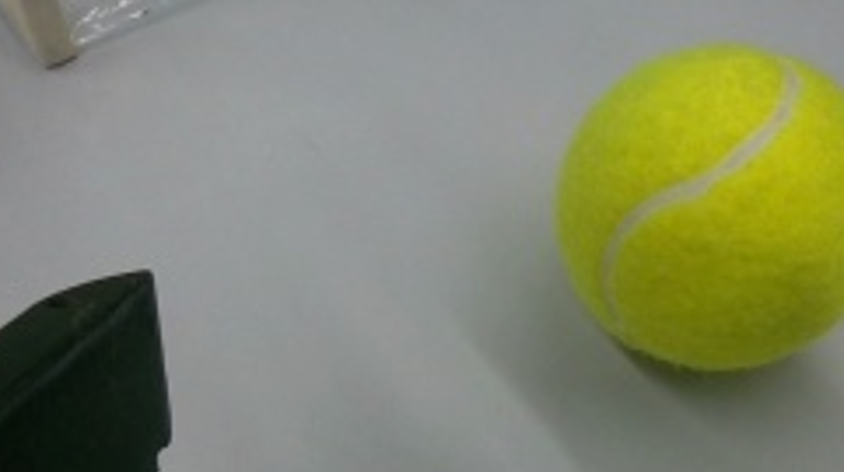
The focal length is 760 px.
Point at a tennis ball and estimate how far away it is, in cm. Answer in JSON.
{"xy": [723, 197], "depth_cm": 12.9}
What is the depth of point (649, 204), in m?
0.135
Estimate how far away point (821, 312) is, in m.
0.137
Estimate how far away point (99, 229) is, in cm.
20.0
